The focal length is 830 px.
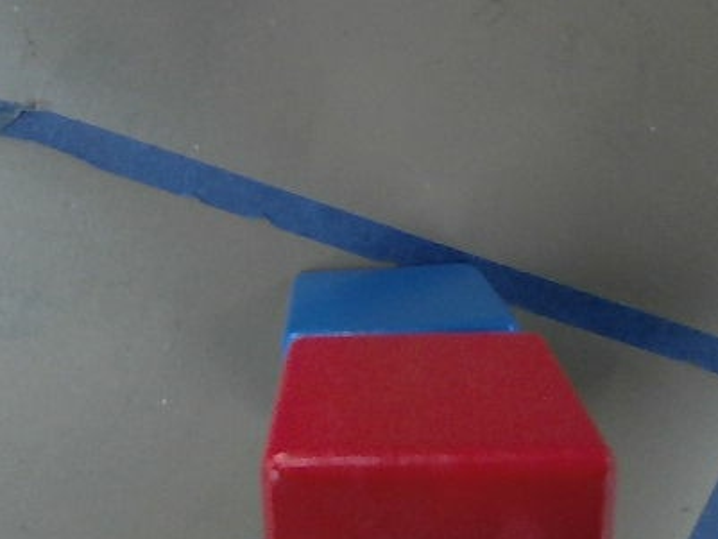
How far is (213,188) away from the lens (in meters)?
0.211

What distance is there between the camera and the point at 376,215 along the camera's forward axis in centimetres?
21.4

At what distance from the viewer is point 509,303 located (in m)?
0.221

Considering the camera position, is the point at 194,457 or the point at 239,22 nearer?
the point at 239,22

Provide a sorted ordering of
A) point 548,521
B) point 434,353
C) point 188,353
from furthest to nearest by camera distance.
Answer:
point 188,353
point 434,353
point 548,521

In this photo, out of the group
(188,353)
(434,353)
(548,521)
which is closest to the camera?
(548,521)

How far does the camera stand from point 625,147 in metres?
0.212

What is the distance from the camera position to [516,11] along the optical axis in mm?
203

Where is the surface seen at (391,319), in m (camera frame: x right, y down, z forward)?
(0.007, 0.011, 0.176)

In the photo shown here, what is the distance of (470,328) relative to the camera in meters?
0.172

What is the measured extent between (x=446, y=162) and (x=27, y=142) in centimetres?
10.4

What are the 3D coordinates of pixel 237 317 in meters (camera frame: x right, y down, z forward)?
(-0.032, 0.013, 0.219)

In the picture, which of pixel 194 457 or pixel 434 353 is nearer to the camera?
pixel 434 353

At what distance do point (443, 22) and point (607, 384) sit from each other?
0.348 feet

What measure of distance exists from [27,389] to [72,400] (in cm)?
1.2

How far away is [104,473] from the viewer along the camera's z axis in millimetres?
229

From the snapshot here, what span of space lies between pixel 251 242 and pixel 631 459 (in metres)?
0.122

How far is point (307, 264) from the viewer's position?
0.216 metres

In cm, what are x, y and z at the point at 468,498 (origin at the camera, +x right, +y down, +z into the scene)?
(1.5, 3.2, 11.6)

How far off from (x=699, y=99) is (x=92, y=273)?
6.32 inches

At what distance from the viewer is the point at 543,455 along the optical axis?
0.116m

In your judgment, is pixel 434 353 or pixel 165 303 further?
pixel 165 303
